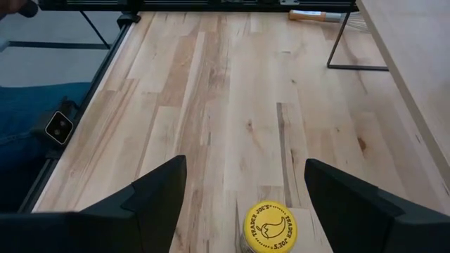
What would it take, sideways and vertically, for the arm to point at the yellow jar located at (269, 236)? Tell me briefly.
Adjust 1.1 inches right and 4.1 inches down.
how far do I still have to push forward to be even with the yellow jar located at (269, 236)
Tell me briefly.
Around 2.3 inches to go.
